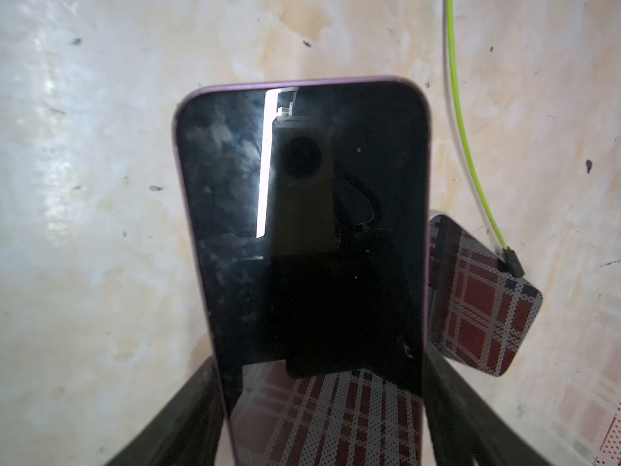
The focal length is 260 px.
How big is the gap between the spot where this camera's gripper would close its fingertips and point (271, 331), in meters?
0.027

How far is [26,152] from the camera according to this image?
83 mm

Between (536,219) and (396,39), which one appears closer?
(396,39)

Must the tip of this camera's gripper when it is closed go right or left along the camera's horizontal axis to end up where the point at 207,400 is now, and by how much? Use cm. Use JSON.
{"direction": "left", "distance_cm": 3.6}

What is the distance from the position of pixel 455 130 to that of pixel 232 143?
12.4cm

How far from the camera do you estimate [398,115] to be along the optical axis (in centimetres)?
7.5

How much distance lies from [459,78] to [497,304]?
0.147 m

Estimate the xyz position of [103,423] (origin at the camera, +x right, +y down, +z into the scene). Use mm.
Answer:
(-84, 72, 111)

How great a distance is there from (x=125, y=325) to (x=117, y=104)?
0.247ft

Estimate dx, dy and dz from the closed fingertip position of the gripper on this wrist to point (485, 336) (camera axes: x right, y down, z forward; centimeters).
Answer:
(12.6, 2.3, 9.3)

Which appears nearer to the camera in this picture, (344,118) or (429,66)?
(344,118)

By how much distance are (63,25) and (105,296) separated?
0.081 meters

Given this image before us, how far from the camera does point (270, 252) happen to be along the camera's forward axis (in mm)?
83

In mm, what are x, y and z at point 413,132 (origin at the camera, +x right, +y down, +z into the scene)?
(31, -28, 76)

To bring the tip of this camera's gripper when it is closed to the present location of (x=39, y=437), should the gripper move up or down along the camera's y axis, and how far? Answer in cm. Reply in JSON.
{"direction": "down", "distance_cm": 2.3}

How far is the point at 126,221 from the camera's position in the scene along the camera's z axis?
0.096 metres

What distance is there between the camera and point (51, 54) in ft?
0.260

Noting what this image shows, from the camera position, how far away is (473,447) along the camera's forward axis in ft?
0.211

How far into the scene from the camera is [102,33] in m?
0.082

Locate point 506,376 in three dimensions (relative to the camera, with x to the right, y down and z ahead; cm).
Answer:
(17.8, 12.2, 23.0)

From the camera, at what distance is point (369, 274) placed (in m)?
0.085

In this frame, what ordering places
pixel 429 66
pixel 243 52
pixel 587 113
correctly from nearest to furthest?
pixel 243 52 → pixel 429 66 → pixel 587 113

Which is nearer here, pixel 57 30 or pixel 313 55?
pixel 57 30

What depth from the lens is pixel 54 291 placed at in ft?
0.309

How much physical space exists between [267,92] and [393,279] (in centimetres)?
6.6

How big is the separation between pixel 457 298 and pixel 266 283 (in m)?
0.140

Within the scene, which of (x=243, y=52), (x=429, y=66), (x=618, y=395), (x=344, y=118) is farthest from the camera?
(x=618, y=395)
